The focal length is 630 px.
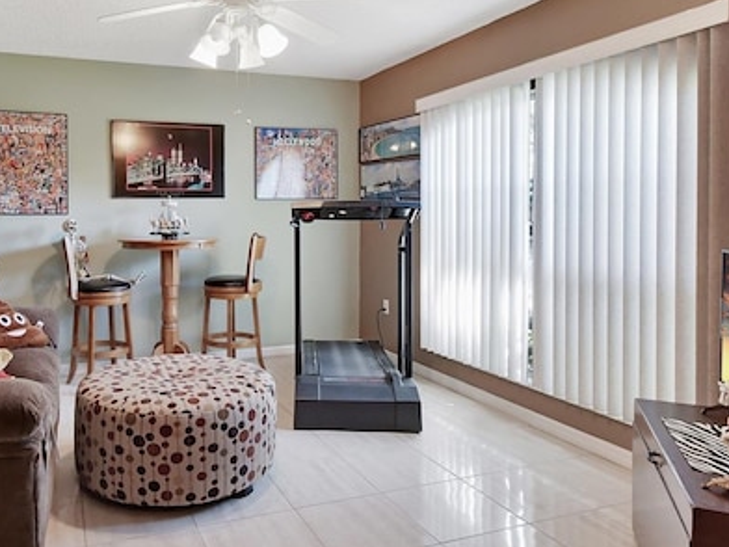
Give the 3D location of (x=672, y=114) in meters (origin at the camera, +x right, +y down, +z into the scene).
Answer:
(1.30, -0.68, 2.98)

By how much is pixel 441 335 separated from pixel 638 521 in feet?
7.69

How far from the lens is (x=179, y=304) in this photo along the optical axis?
16.5 ft

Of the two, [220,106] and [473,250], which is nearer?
[473,250]

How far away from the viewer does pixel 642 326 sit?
3149 millimetres

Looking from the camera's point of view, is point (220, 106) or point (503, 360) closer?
point (503, 360)

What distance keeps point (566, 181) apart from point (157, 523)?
2621mm

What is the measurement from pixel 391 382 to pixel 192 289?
6.73 ft

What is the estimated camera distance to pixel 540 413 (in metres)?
3.79

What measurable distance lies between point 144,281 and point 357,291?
1.90 meters

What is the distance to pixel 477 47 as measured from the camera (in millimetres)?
4217

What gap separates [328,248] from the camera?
564 cm

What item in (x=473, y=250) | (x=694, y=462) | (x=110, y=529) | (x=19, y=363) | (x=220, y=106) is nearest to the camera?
(x=694, y=462)

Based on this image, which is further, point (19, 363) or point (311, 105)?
point (311, 105)

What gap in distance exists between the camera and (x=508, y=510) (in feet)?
8.70

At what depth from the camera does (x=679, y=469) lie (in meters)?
1.83

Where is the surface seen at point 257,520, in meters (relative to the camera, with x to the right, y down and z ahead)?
(-0.43, 0.98, 2.45)

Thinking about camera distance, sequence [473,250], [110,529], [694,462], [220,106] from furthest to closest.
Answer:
[220,106] > [473,250] > [110,529] > [694,462]

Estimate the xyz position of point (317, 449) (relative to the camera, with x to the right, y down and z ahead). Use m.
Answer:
(-0.25, 0.92, 3.28)

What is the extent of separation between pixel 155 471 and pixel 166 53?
3235 millimetres

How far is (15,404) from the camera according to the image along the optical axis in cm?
168

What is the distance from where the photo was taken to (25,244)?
4459 mm

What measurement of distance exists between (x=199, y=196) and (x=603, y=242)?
3085 mm
